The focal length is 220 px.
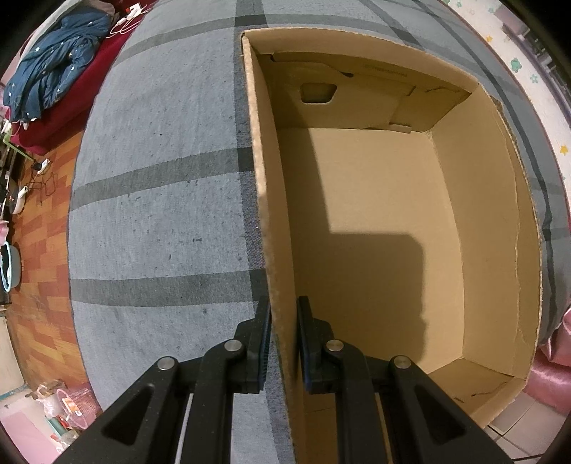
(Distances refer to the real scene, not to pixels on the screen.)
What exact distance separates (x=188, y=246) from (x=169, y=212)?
0.040m

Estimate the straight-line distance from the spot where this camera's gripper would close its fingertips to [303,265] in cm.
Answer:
6.0

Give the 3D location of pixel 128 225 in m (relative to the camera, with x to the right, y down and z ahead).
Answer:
(-0.156, -0.022, 0.183)

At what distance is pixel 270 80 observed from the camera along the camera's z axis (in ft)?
0.428

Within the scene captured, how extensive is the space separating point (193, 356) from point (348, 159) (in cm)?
24.0

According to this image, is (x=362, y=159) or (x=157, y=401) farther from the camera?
(x=362, y=159)

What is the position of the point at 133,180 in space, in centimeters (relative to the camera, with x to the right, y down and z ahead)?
(-15.8, -7.0, 18.7)

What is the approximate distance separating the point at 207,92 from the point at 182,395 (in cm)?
27.5

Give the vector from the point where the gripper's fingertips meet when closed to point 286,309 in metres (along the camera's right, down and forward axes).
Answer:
(0.002, -0.011, -0.048)

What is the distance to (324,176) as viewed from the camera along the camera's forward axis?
194mm

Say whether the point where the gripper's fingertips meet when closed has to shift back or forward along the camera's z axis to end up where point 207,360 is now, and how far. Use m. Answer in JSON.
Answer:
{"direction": "back", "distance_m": 0.062}

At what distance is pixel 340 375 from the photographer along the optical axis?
65mm

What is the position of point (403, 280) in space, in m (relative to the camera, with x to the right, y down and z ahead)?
(0.117, 0.032, 0.187)

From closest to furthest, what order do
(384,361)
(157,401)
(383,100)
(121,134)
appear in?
(157,401), (384,361), (383,100), (121,134)

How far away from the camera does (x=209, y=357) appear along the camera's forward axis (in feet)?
0.230

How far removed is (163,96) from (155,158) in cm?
9.7

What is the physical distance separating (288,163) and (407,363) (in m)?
0.181

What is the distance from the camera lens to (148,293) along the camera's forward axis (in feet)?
0.585

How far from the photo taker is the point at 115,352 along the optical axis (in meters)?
0.170

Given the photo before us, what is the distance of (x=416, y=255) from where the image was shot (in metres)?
0.190

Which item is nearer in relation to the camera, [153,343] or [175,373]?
[175,373]

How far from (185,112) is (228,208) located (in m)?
0.131

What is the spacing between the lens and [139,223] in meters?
0.184

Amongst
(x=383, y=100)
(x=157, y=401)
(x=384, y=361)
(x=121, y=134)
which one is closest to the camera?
(x=157, y=401)

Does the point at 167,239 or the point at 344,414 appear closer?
the point at 344,414

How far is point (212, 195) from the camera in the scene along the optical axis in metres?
0.188

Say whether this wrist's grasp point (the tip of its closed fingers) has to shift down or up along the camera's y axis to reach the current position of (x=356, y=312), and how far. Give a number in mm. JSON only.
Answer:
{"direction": "down", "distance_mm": 24}
